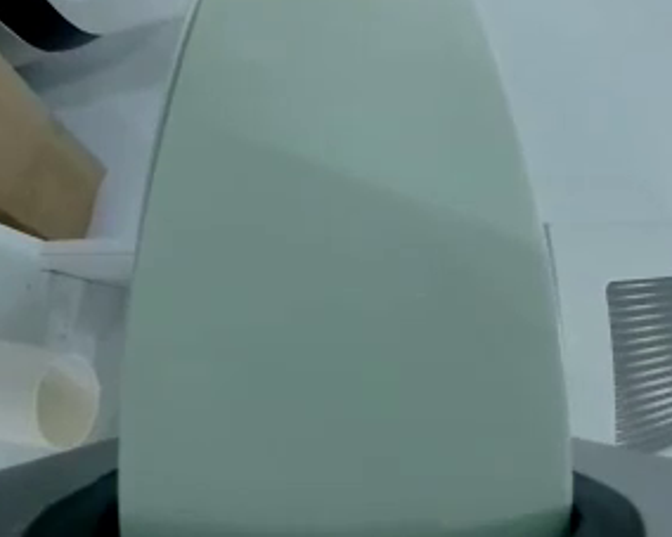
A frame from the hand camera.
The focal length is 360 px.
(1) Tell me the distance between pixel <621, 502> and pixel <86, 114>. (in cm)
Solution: 86.1 cm
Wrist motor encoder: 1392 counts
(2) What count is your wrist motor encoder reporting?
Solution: 1392 counts
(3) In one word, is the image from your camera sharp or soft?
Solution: Soft
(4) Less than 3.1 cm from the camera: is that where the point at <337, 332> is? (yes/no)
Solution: No
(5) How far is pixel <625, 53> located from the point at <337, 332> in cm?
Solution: 104.6 cm
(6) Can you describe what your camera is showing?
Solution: A big, smooth, pale green object fills the middle of the view, with pale surfaces, a brown boxy item and a white hollow cylinder to the left, and a ribbed grey patch to the right.
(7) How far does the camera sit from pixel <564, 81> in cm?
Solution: 61.0 cm
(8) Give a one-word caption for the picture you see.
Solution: Closeup
